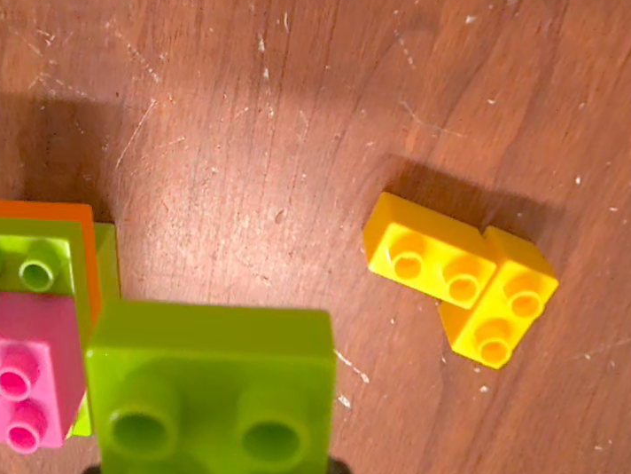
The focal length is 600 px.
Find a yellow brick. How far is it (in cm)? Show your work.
Pixel: (484, 332)
Endpoints: (462, 355), (531, 244)
Span in pixels = √((531 - 462)² + (355 - 244)²) = 131 px
Physical span ≈ 3.6 cm
Depth = focal length · physical span / span in pixels = 600 · 3.6 / 131 = 16.5 cm
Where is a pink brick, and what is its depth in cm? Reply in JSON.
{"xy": [5, 339], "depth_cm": 15.0}
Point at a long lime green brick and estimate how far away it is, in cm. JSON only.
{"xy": [212, 383], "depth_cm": 7.5}
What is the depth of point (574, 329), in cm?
19.0
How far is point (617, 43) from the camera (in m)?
0.158
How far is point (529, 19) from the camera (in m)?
0.158
